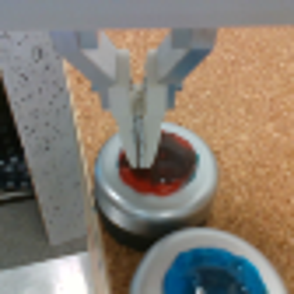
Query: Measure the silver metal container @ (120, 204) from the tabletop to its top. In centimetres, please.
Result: It stands 4.1 cm high.
